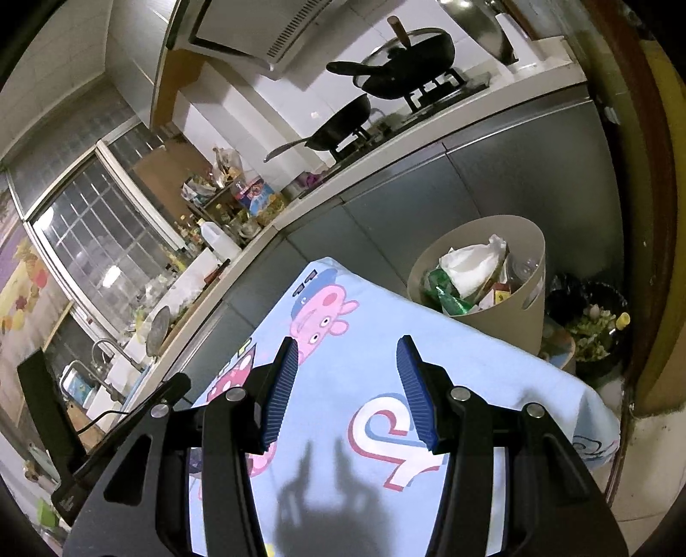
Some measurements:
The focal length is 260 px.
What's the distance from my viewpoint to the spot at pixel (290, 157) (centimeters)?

131.5 cm

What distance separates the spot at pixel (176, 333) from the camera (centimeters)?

81.4 cm

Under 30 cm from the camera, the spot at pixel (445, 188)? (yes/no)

No

